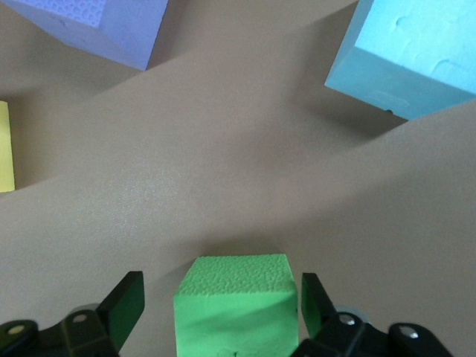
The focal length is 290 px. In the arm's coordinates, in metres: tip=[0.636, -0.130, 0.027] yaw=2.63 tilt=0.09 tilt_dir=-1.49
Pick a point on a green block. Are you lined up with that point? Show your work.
Green block: pixel (236, 306)
Going straight down, the gripper lands at: (222, 290)
Error right in the image ≈ 0.011 m
Error up in the image ≈ 0.004 m
Image right, in the arm's axes = (cos(yaw), sin(yaw)) = (cos(2.63), sin(2.63)) = (-0.872, 0.490)
Image up, in the arm's axes = (-sin(yaw), cos(yaw)) = (-0.490, -0.872)
Move = error right × image right + error up × image up = 0.011 × (-0.872, 0.490) + 0.004 × (-0.490, -0.872) = (-0.012, 0.002) m
Target = tip + move = (0.636, -0.130) + (-0.012, 0.002) = (0.624, -0.128) m
Length of the move = √((-0.012)² + 0.002²) = 0.012 m
Lined up (within 0.02 m)? 0.012 < 0.02, so yes
